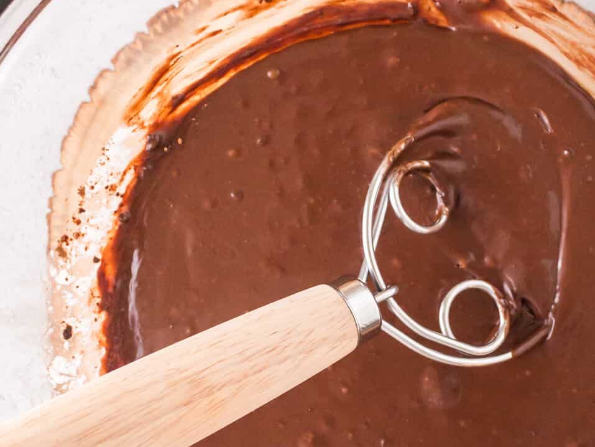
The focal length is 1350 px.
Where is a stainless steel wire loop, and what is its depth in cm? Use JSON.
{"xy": [387, 291], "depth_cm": 38.5}
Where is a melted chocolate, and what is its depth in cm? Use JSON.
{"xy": [503, 227], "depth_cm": 41.2}
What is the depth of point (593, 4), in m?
0.41
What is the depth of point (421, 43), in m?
0.42
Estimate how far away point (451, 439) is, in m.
0.42
